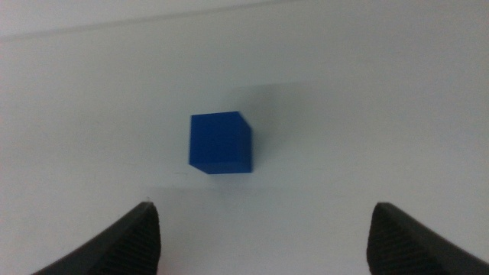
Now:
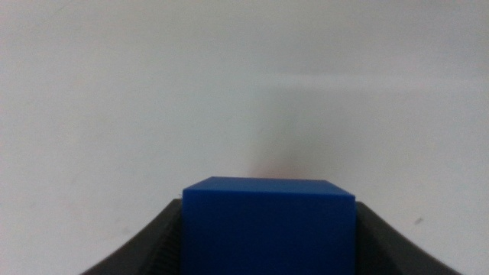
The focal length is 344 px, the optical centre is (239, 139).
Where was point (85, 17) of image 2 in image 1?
[48, 129]
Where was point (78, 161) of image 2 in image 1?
[27, 238]
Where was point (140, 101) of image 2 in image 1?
[73, 191]
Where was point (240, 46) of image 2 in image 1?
[147, 146]
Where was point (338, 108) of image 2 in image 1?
[216, 195]
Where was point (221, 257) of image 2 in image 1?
moved
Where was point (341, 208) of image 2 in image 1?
on the gripper
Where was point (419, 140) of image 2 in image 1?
[282, 226]
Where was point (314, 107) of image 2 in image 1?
[197, 195]
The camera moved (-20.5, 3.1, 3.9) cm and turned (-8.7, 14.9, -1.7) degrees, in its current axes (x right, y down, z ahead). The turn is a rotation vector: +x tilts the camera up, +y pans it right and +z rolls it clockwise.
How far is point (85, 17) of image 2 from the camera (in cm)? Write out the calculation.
Match in image 1: (48, 129)
Lens distortion: small
Without the rotation = (48, 129) rotated by (8.7, -14.9, 1.7) degrees = (-97, 59)
Disparity in x = -97 - 85 = -182 px
Pixels from centre = -97 - 239 = -336 px
Depth = (focal length * move right - pixels from centre * move ahead) / disparity = (344 * (-20.5) - (-336) * 3.9) / (-182) = (-7052 - (-1310.4)) / (-182) = -5741.6 / (-182) = 31.5 cm
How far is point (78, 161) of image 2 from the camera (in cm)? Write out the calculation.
Match in image 1: (27, 238)
Lens distortion: small
Without the rotation = (27, 238) rotated by (8.7, -14.9, 1.7) degrees = (-115, 190)
Disparity in x = -115 - 78 = -193 px
Pixels from centre = -115 - 239 = -354 px
Depth = (focal length * move right - pixels from centre * move ahead) / disparity = (344 * (-20.5) - (-354) * 3.9) / (-193) = (-7052 - (-1380.6)) / (-193) = -5671.4 / (-193) = 29.4 cm
